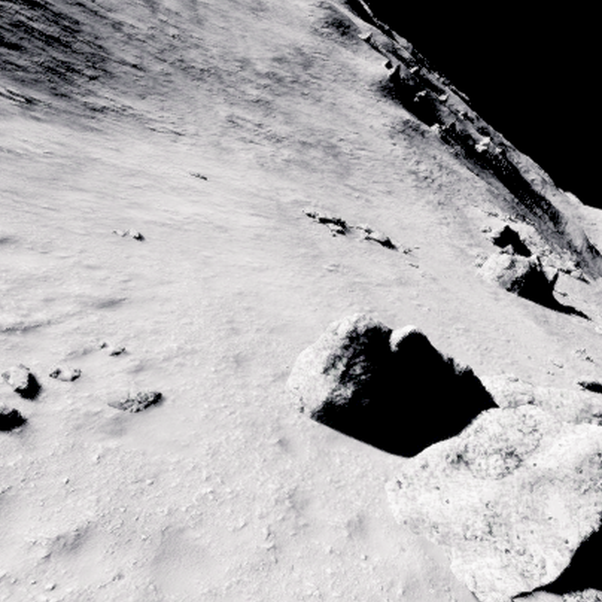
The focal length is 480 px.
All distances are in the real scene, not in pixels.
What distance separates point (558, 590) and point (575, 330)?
22.4 meters

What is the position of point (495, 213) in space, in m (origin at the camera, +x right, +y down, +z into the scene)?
(24.95, -10.89, 61.35)

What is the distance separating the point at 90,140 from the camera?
2316 centimetres

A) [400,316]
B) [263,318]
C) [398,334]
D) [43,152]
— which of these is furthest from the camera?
[43,152]

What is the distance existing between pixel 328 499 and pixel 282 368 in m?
4.03

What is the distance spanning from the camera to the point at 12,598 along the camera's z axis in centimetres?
511

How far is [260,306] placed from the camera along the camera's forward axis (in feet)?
46.6

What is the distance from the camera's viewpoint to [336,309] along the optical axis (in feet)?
52.3

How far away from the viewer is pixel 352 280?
19.6 m

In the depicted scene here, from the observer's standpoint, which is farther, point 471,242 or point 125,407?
point 471,242

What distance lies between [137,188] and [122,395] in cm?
1371

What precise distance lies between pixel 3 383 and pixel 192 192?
16359mm

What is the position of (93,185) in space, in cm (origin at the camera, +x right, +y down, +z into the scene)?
(-757, -412, 1845)

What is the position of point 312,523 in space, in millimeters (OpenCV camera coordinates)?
(184, 3567, 7266)

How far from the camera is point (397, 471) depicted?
8.99 metres

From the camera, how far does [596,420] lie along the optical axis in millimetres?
9234

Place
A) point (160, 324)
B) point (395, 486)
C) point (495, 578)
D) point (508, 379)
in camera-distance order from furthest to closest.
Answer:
point (160, 324) → point (508, 379) → point (395, 486) → point (495, 578)

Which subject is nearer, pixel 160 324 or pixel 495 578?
pixel 495 578

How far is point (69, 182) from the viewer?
17.7 m

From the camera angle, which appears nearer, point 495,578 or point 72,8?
point 495,578

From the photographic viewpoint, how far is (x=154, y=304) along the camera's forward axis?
12.2 metres

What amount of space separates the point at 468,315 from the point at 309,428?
44.7 ft

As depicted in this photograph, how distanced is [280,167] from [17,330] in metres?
31.1
